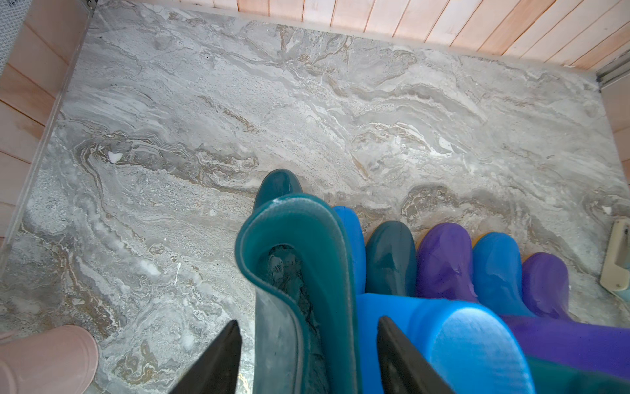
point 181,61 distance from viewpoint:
406 mm
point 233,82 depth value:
408 mm
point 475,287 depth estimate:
336 mm
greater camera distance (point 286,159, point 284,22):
point 284,22
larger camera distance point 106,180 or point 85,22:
point 85,22
